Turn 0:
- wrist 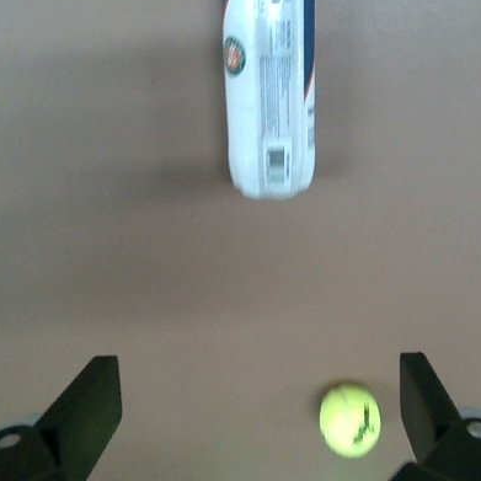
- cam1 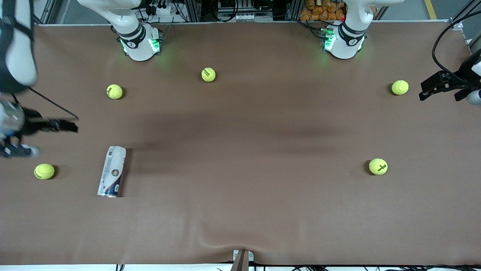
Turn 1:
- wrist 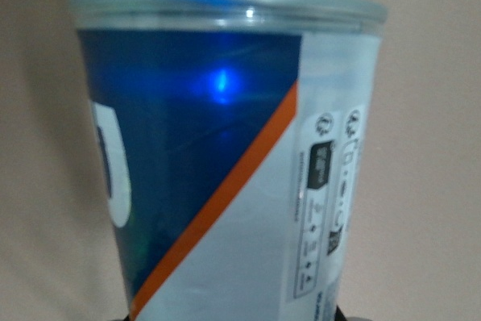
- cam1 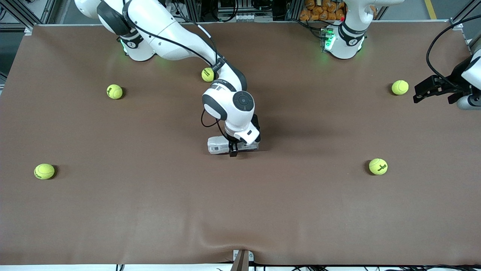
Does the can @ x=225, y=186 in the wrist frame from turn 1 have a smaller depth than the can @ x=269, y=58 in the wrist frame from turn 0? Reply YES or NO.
YES.

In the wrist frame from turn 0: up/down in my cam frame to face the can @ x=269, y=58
up

